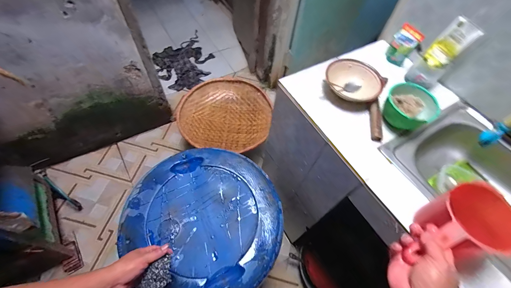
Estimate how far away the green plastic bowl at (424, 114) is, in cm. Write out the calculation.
Edges: (382, 110), (440, 110)
Actual size ≈ 17.2 cm
Apparent size = 440 − 382 = 58 px
Focal length ≈ 240 px
Depth = focal length × actual size / apparent size = 240 × 17.2 / 58 = 71.2 cm
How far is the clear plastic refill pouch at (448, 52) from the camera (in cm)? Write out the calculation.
Edges: (473, 22), (414, 82)
Actual size ≈ 25.8 cm
Apparent size = √((473 − 414)² + (82 − 22)²) = 84 px
Depth = focal length × actual size / apparent size = 240 × 25.8 / 84 = 73.7 cm
